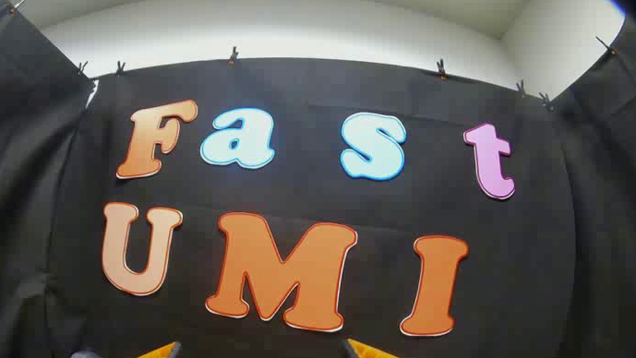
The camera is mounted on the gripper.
**Question:** Who's farther from the camera here, point (198,184) or point (265,40)?
A: point (198,184)
B: point (265,40)
**Answer:** B

**Question:** If you measured straight from point (426,17) to point (108,80) with a ruler, what would you get?
A: 112 inches
B: 60 inches
**Answer:** B

**Question:** For this image, determine the depth of point (104,44).
A: 50 inches
B: 99 inches
**Answer:** A

**Question:** Which has the lower depth value, point (108,80) or point (342,309)?
A: point (342,309)
B: point (108,80)
**Answer:** A

**Question:** At what distance from the camera does point (426,17) appear?
A: 77 inches
B: 46 inches
**Answer:** B

**Question:** Depth to point (246,4), please.
A: 50 inches
B: 83 inches
**Answer:** A

